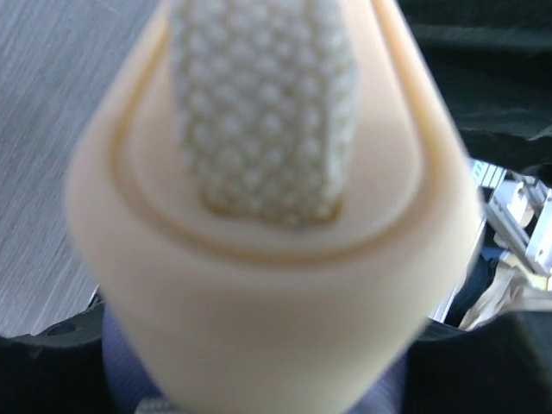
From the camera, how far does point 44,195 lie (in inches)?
9.92

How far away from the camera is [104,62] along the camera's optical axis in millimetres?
259

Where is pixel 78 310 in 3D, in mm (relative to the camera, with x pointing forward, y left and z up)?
(282, 154, -81)

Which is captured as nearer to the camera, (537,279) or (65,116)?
(65,116)

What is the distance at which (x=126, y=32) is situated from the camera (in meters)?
0.264

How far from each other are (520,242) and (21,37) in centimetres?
92.3

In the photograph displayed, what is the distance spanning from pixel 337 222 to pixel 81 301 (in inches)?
11.27

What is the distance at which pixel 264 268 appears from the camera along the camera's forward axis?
0.172ft

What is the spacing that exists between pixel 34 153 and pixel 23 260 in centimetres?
7.5

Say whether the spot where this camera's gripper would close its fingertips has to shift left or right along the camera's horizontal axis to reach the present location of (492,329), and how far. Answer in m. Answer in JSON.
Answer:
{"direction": "right", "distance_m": 0.030}

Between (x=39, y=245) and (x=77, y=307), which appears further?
(x=77, y=307)

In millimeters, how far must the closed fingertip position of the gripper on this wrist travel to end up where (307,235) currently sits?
96

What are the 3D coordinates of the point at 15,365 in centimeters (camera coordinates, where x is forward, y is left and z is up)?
(3.0, 2.2, -1.3)

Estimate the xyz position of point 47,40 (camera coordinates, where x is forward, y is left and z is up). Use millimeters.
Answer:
(235, 149, 109)

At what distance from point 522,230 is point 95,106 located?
87.0 cm

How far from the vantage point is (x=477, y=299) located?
0.865 metres

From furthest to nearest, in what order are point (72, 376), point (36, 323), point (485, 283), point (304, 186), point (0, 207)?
point (485, 283) → point (36, 323) → point (0, 207) → point (304, 186) → point (72, 376)

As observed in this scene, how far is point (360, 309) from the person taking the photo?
0.050 metres

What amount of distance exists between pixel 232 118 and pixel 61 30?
25.1cm

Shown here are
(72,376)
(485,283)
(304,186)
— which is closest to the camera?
(72,376)

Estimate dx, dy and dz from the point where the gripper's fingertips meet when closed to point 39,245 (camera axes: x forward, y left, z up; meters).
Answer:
(0.107, 0.159, -0.009)

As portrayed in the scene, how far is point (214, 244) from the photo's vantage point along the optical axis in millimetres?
53

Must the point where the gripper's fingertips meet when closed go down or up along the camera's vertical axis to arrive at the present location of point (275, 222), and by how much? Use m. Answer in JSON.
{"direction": "up", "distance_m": 0.017}

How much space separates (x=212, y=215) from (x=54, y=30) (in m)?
0.256

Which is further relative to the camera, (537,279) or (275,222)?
(537,279)

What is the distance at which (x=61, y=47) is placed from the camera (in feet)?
0.791

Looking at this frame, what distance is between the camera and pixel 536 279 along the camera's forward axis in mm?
878
